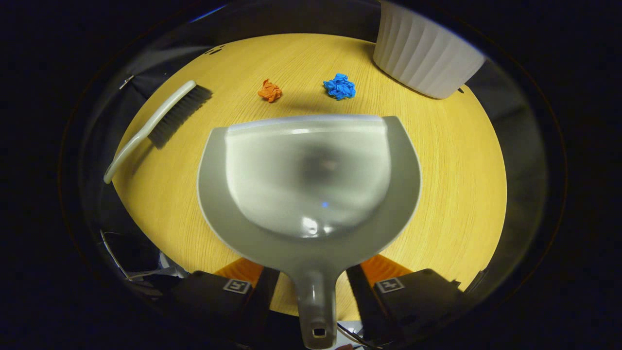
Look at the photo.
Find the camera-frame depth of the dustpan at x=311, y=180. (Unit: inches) around 6.1 in
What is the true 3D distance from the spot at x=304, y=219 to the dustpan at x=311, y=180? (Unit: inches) around 1.8 in
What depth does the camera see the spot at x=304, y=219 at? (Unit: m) around 0.147 m
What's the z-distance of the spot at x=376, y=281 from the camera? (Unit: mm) around 70 mm
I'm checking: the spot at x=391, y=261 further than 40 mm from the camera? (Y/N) Y
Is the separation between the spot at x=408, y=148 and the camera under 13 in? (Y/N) Y
